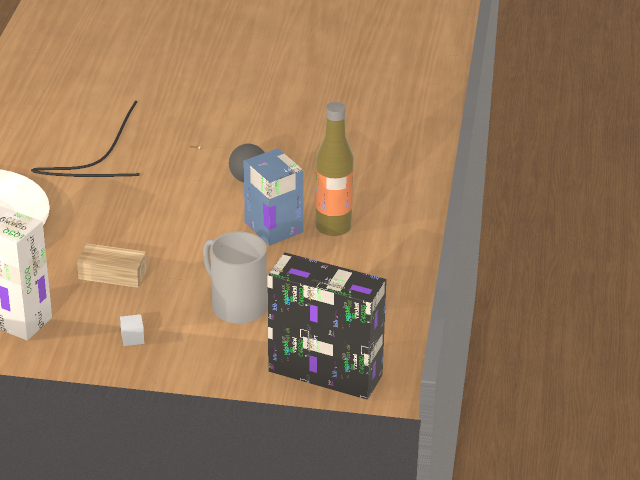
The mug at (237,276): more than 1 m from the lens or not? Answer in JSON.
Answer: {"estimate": true}
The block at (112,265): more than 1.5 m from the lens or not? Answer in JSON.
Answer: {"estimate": true}
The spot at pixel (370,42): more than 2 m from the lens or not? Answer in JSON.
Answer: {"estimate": true}
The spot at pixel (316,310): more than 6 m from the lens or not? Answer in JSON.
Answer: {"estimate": false}
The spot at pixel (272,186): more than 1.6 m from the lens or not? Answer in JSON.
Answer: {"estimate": true}
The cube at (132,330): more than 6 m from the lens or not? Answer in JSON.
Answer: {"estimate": false}
